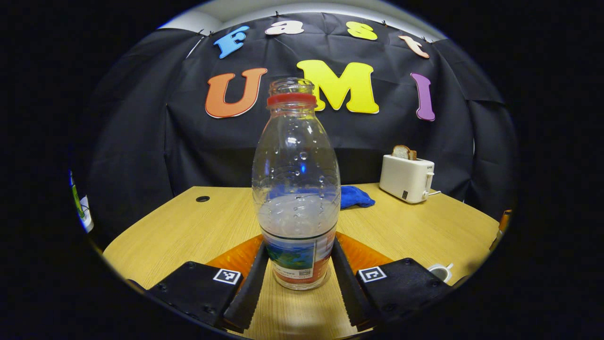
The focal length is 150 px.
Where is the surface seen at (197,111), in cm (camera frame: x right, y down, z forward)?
(-45.8, -31.3, 49.8)

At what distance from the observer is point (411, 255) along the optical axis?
174 millimetres

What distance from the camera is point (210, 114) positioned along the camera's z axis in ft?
1.659

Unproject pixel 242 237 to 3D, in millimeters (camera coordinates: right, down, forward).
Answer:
(-116, 143, 257)

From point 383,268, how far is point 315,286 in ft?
0.336

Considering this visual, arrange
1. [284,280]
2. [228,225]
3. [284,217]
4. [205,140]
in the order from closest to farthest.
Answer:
1. [284,217]
2. [284,280]
3. [228,225]
4. [205,140]

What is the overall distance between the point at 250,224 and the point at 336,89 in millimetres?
582

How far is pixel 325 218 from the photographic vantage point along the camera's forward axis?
0.088 m

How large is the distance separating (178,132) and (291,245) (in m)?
0.765

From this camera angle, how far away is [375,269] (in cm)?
6.2

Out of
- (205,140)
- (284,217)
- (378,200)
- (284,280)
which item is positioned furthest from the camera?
(205,140)

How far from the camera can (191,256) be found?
17.0 cm

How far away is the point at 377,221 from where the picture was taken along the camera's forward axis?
1.003ft

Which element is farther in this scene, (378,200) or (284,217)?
(378,200)

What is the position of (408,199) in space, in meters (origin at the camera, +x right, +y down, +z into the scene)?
(0.325, 0.088, 0.370)

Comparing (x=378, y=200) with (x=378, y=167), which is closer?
(x=378, y=200)

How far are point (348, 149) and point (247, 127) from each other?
15.45 inches

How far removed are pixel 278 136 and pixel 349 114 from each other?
20.89 inches

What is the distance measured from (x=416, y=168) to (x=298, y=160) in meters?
0.416

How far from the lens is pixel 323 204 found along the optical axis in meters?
0.086

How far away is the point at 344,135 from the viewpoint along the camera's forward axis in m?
0.529

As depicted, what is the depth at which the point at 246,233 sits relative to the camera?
27.2 centimetres

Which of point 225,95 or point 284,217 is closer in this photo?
point 284,217
